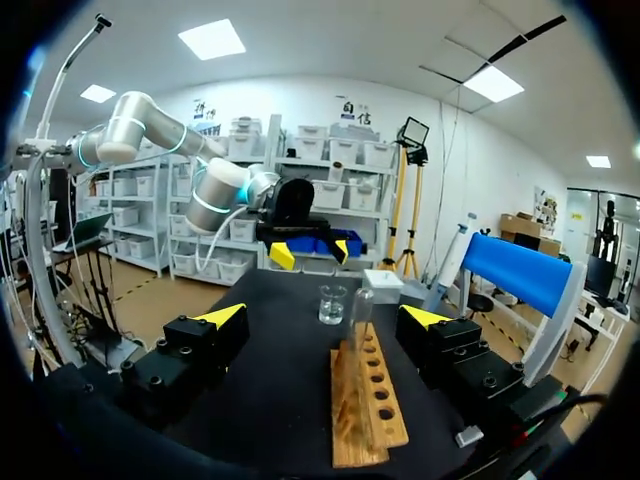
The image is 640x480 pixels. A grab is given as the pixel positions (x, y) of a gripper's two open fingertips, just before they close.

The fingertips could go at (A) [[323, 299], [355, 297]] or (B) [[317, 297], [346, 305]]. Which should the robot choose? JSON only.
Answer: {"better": "B", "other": "finger_hits_object"}

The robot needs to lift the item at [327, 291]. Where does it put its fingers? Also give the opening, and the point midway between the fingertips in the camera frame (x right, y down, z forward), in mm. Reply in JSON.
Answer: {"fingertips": [[317, 301], [347, 299]], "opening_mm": 76, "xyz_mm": [21, 160, 495]}

